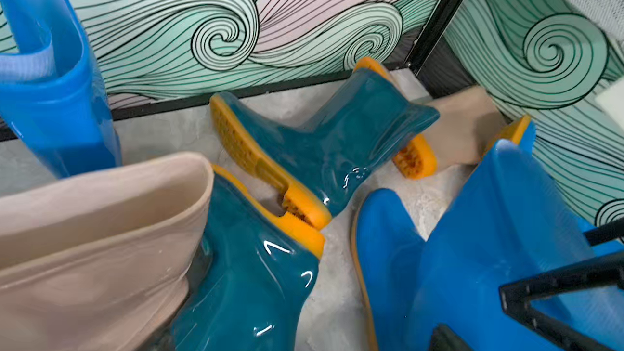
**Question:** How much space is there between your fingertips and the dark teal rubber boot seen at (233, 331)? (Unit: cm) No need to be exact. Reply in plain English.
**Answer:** The dark teal rubber boot seen at (233, 331) lies roughly 26 cm from the fingertips.

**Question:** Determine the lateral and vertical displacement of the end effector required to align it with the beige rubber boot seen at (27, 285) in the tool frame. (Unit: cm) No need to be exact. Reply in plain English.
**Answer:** To center the beige rubber boot seen at (27, 285) on the tool axis, the gripper moves 13 cm to the left and 3 cm down.

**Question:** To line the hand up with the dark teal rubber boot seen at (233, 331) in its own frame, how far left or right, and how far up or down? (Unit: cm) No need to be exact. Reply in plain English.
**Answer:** Aligning the claw with the dark teal rubber boot seen at (233, 331) in the gripper's own frame takes 7 cm to the left and 20 cm down.

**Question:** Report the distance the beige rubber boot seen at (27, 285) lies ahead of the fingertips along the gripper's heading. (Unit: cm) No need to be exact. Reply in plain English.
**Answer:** Projected onto the approach axis, the distance from the fingertips to the beige rubber boot seen at (27, 285) comes to 5 cm.

